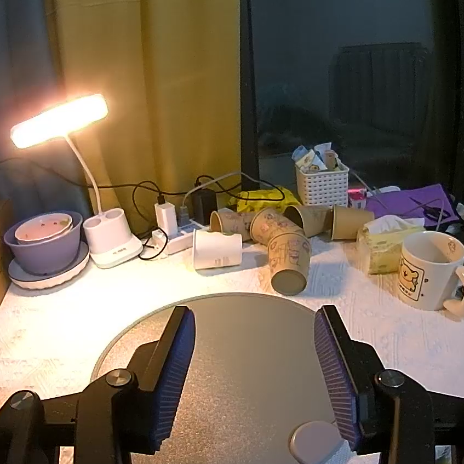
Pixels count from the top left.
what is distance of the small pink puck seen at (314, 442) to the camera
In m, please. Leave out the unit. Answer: 0.263
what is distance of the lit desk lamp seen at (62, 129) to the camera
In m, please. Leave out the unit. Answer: 0.434
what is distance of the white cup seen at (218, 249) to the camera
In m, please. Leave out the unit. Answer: 0.561
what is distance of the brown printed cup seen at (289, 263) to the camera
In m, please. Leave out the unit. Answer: 0.488
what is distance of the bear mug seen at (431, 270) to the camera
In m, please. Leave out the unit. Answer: 0.405
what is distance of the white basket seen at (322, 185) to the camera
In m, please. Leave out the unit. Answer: 0.687
